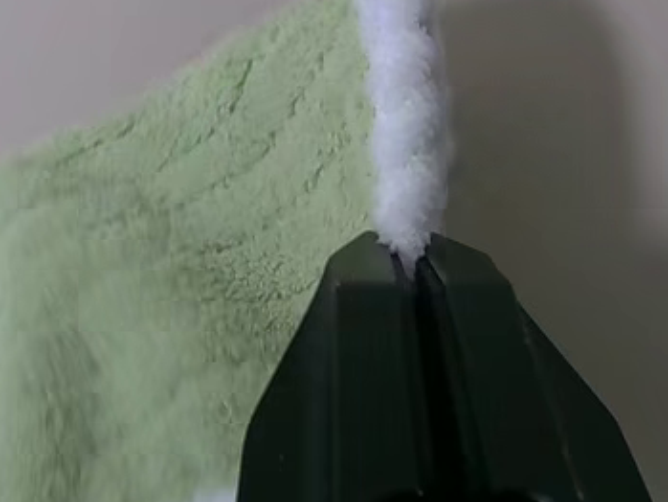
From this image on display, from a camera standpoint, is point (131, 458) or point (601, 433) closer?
point (601, 433)

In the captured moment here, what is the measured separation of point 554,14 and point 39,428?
104 millimetres

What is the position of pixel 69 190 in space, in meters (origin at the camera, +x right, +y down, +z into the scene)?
(-0.048, -0.011, 0.135)

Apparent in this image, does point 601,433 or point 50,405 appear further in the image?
point 50,405

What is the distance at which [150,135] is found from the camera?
0.131 m

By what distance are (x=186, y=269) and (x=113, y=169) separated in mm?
30

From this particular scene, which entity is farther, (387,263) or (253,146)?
(253,146)

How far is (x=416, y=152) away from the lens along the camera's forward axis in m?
0.094

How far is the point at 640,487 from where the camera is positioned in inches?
2.52

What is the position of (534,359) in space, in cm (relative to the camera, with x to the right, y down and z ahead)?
(1.8, 1.0, 7.1)

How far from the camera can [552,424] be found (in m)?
0.066

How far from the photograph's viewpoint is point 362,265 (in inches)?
3.26

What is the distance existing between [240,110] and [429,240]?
0.051 meters

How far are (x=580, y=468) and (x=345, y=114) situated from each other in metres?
0.068

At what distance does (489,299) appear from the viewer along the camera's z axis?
0.075 meters

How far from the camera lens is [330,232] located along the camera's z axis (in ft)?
0.352

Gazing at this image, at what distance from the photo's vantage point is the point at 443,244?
0.087 meters

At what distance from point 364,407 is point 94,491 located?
0.053m

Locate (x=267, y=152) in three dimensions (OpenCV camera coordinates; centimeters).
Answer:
(-1.1, -1.6, 12.0)

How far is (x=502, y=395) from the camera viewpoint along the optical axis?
67mm
